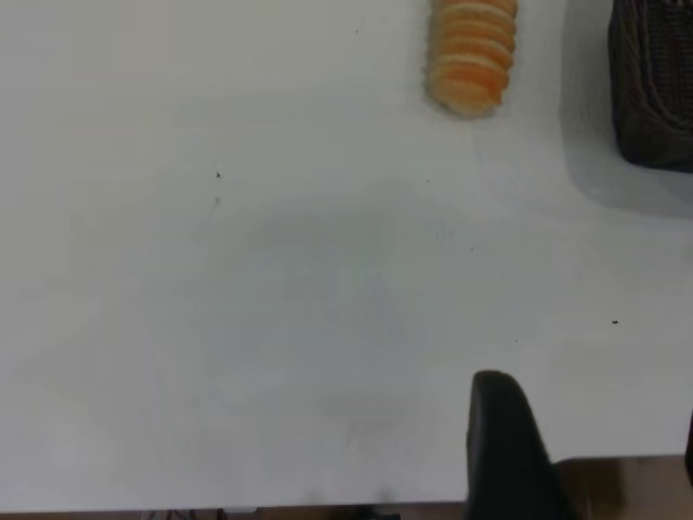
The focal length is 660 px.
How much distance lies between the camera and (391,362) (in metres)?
0.447

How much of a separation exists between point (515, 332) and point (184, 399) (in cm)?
22.7

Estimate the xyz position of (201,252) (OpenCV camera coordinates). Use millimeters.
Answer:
(-108, -11, 473)

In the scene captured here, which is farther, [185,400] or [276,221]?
[276,221]

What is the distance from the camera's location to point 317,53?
532 mm

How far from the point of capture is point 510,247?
0.477 meters

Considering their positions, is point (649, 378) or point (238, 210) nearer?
point (649, 378)

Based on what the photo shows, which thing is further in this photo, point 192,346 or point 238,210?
point 238,210

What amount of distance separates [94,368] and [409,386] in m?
0.209

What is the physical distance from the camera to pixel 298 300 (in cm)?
46.1

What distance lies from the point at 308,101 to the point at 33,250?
0.749 ft

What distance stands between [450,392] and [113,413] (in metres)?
0.221

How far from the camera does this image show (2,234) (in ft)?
1.561

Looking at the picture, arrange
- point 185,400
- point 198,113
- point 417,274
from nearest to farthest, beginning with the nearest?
point 185,400 < point 417,274 < point 198,113

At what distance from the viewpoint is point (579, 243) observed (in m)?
0.478

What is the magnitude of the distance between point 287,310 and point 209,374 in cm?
6.7

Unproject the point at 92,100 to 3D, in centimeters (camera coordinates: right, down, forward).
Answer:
(-20.1, -12.9, 51.4)

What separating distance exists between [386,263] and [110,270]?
0.193 meters

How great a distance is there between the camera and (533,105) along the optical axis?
51.8 centimetres

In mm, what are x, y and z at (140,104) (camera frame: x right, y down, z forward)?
(-164, -126, 514)

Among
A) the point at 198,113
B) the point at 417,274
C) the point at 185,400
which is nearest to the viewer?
the point at 185,400

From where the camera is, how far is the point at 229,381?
0.441 metres

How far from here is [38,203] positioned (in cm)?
48.4
